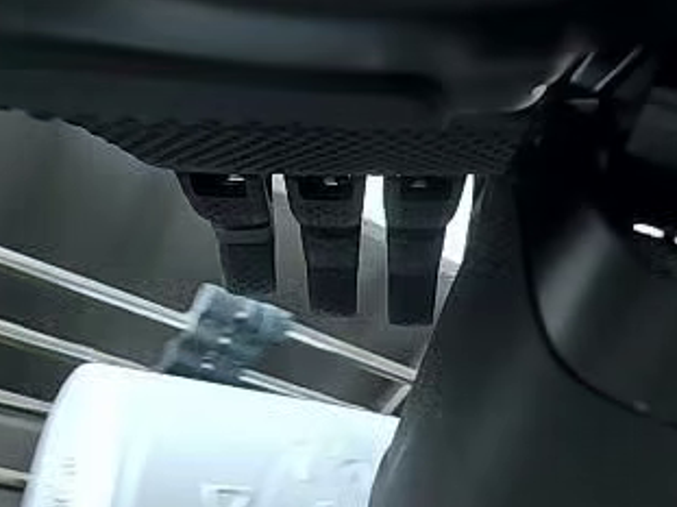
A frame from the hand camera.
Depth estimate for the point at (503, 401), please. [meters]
around 0.063 m
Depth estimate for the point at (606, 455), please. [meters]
around 0.060 m
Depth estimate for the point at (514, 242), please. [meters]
around 0.063 m
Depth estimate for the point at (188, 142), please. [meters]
around 0.080 m
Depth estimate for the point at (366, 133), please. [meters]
around 0.076 m
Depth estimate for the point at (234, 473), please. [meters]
around 0.183 m
